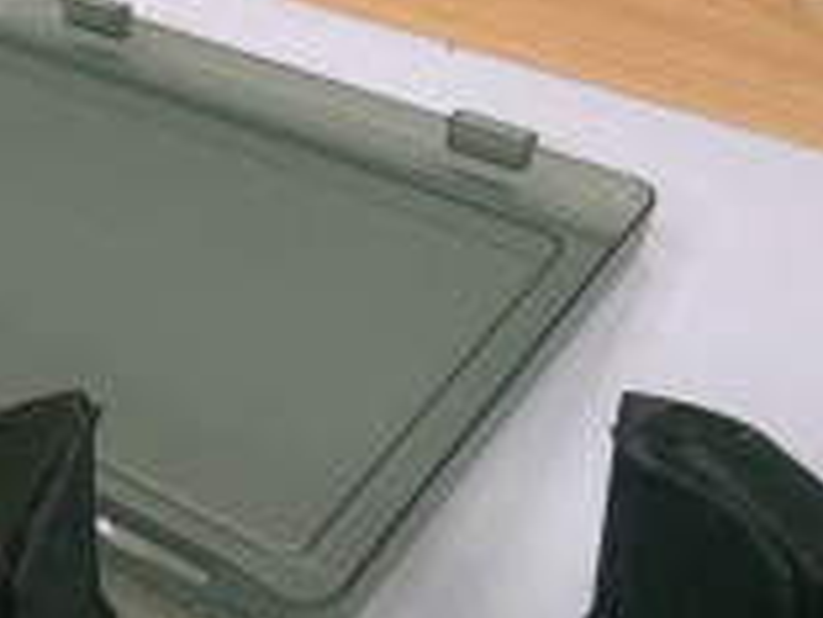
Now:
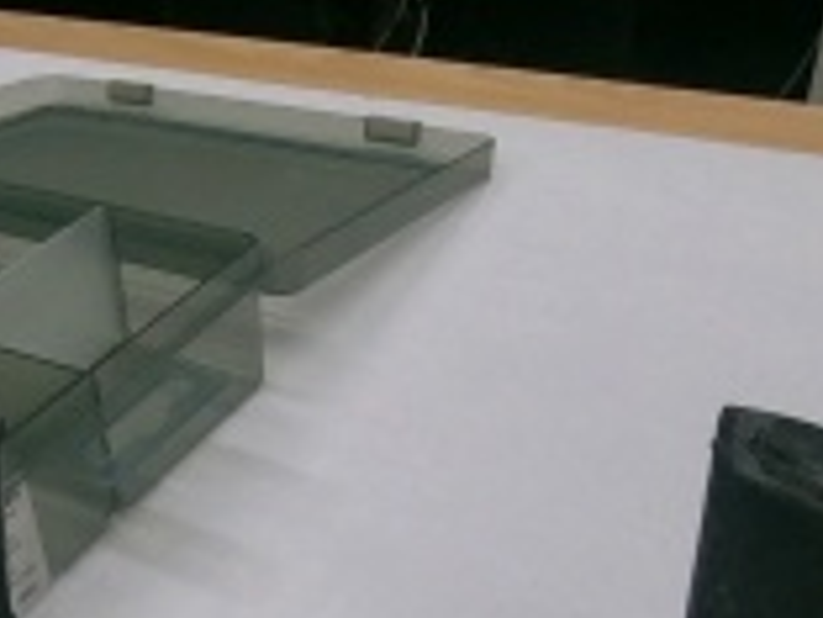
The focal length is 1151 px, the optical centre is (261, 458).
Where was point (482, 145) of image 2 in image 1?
[640, 205]
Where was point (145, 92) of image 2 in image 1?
[118, 18]
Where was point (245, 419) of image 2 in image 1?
out of view
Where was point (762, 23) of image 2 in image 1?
out of view
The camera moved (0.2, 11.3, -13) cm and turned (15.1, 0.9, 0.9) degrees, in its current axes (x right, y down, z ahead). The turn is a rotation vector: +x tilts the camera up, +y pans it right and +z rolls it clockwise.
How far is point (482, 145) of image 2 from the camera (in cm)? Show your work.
In image 1: (640, 205)
Lens distortion: small
With the camera's turn undone = (640, 205) rotated by (-15.1, -0.9, -0.9) degrees = (610, 507)
Disparity in y = 507 − 145 = 362 px
Pixels from centre = 507 − 458 = 49 px
Depth = (focal length × move down − pixels from centre × move ahead) / disparity = (1151 × 11.3 − 49 × (-13)) / 362 = (13006.3 − (-637)) / 362 = 13643.3 / 362 = 37.7 cm
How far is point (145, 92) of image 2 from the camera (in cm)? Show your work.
In image 1: (118, 18)
Lens distortion: small
With the camera's turn undone = (118, 18) rotated by (-15.1, -0.9, -0.9) degrees = (105, 342)
Disparity in y = 342 − 92 = 250 px
Pixels from centre = 342 − 458 = -116 px
Depth = (focal length × move down − pixels from centre × move ahead) / disparity = (1151 × 11.3 − (-116) × (-13)) / 250 = (13006.3 − 1508) / 250 = 11498.3 / 250 = 46.0 cm
